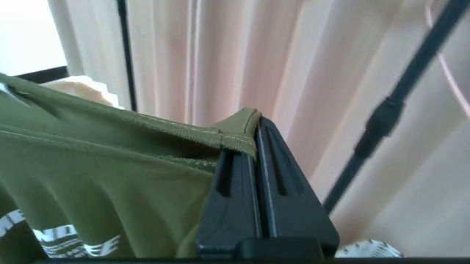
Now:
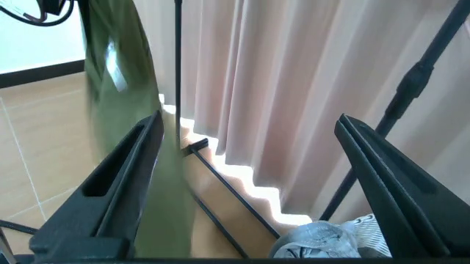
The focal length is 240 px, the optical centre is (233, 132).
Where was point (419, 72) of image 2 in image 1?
[389, 110]
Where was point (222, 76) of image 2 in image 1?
[181, 92]
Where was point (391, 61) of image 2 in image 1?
[357, 80]
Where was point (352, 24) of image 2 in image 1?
[314, 39]
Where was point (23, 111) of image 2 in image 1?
out of view
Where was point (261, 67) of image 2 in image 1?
[221, 83]
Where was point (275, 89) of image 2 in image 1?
[237, 107]
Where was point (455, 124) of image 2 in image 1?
[424, 146]
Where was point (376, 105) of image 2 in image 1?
[343, 125]
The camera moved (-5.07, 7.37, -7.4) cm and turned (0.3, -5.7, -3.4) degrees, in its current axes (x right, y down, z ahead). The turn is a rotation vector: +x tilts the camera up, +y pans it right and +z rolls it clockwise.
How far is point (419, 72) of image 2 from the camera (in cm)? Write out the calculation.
Match in image 1: (389, 110)
Lens distortion: small
With the camera's turn undone = (389, 110) rotated by (-0.3, 5.7, 3.4) degrees = (426, 120)
Shift in y = 120 − 72 = 48 px
Pixels from centre = 120 − 132 = -12 px
Depth = (focal length × move down − pixels from centre × move ahead) / shift = (240 × 7.37 − (-12) × (-7.4)) / 48 = (1768.8 − 88.8) / 48 = 1680 / 48 = 35.0 cm
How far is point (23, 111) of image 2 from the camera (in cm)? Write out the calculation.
Match in image 1: out of view, so can't triangulate
Estimated depth ≈ 136.1 cm
